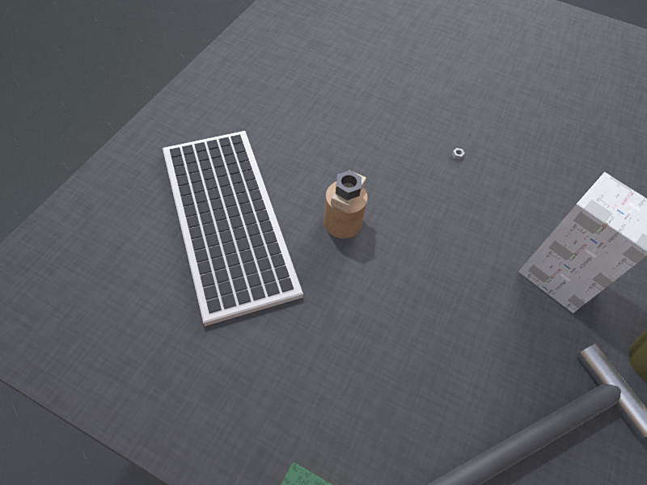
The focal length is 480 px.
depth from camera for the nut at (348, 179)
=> 24.7 in.
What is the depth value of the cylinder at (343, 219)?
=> 25.2 in.
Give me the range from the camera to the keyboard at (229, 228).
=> 26.0 in.
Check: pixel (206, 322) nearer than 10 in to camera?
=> No.
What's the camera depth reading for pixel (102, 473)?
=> 50.3 in.
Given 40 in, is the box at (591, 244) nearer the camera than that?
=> Yes.
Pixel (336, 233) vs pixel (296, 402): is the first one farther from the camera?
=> Yes.
